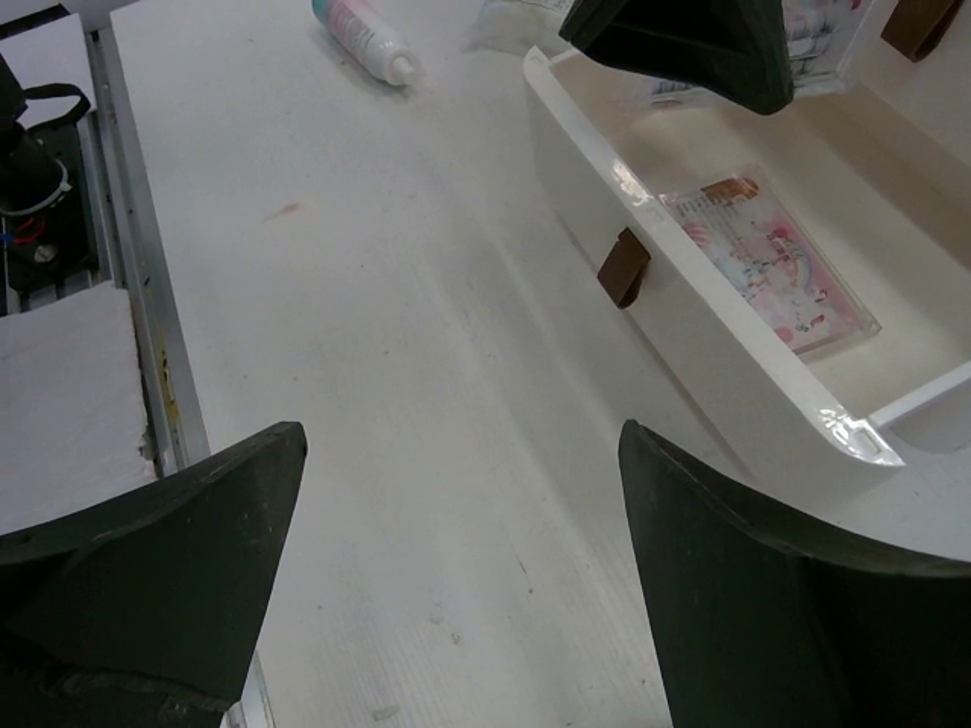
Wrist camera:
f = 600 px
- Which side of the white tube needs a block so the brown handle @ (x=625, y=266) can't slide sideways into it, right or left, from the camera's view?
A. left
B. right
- B.
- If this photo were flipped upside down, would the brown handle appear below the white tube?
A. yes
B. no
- B.
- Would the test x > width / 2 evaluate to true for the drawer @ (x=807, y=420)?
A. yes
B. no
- A.
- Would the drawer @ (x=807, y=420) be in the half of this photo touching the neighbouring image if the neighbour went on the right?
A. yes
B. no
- A.
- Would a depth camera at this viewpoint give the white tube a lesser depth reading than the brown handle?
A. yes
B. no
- B.
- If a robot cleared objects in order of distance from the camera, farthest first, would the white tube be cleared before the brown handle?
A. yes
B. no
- A.
